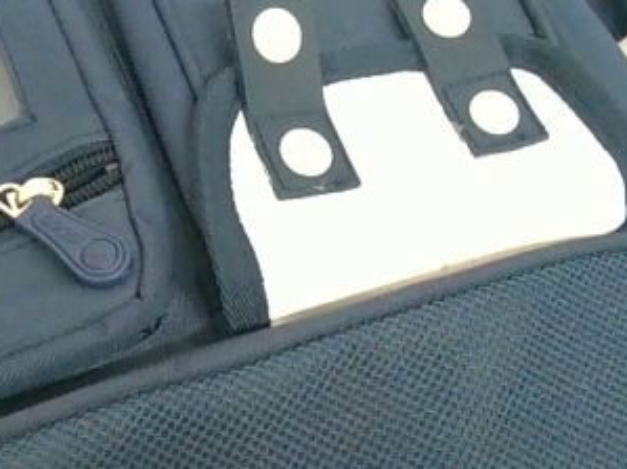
Question: how far away is pixel (154, 304) from pixel (372, 147)
Report lengths in cm.
Answer: 6.8 cm

Question: At what distance from the camera does pixel (141, 363) appear (cm)?
Answer: 17.5 cm

Question: How far from the camera would you say pixel (275, 193) is (cm)?
Answer: 19.1 cm

Question: How far back from the lens is pixel (623, 428) (cm)?
Answer: 18.2 cm

Question: Measure pixel (563, 135) to pixel (292, 235), straight line. Report lengths in cm.
Answer: 8.3 cm

